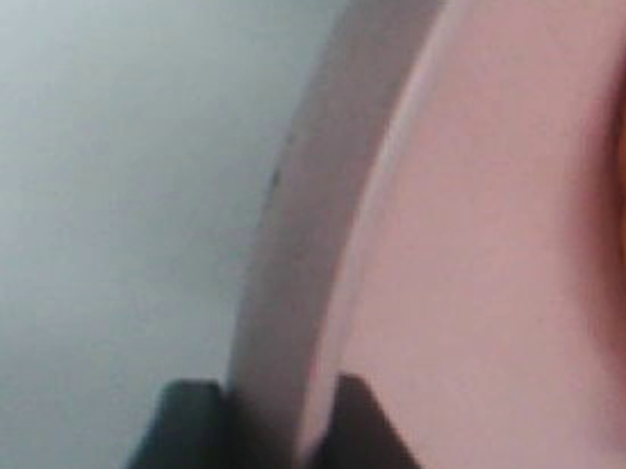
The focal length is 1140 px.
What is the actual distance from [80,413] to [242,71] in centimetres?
9.3

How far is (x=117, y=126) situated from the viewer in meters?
0.26

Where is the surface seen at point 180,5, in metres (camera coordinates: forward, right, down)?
(0.266, -0.031, -0.054)

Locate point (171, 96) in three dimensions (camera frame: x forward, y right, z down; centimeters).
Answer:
(27.1, -3.4, -3.3)

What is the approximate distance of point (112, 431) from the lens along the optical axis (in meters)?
0.28

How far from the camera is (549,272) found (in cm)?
16.4

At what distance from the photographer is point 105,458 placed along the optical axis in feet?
0.94

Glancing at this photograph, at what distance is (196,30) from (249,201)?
4.8 cm

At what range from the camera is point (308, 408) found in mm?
100

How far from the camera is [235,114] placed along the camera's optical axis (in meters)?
0.28

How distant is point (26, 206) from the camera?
254 millimetres

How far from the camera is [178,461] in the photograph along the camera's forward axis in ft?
0.32

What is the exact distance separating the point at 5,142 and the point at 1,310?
0.04 metres

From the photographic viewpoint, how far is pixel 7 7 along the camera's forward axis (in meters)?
0.24

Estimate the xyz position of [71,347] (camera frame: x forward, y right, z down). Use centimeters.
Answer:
(27.1, -5.8, 2.7)
